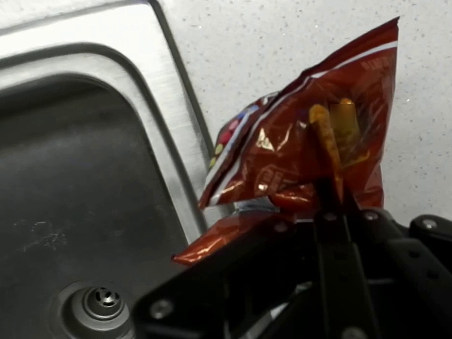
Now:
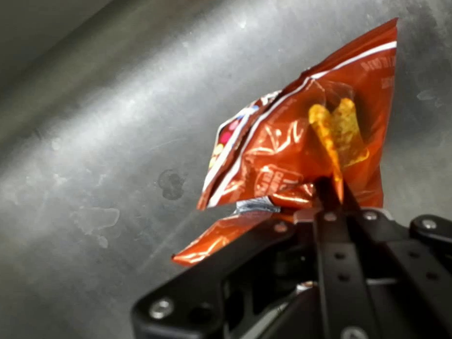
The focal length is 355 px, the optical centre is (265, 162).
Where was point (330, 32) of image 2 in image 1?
[110, 160]
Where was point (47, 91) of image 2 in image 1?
out of view
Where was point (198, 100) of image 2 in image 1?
[22, 177]
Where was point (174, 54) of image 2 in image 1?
[13, 148]
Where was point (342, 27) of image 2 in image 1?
[117, 160]
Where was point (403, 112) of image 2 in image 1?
[146, 213]
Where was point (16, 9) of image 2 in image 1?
out of view
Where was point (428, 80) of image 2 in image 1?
[162, 199]
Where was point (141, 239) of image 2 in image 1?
out of view
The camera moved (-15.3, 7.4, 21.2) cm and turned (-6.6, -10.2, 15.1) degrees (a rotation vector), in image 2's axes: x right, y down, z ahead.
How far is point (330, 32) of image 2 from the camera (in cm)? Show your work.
In image 1: (110, 160)
Lens distortion: small
Without the rotation = (110, 160) rotated by (6.6, 10.2, -15.1) degrees = (179, 151)
Disparity in x = 179 − 330 = -151 px
Pixels from centre = 179 − 265 = -86 px
Depth = (focal length × move right − pixels from centre × move ahead) ÷ disparity = (355 × (-15.3) − (-86) × 21.2) ÷ (-151) = (-5431.5 − (-1823.2)) ÷ (-151) = -3608.3 ÷ (-151) = 23.9 cm
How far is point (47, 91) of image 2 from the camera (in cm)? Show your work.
In image 1: out of view, so can't triangulate
Depth ≈ 23.8 cm
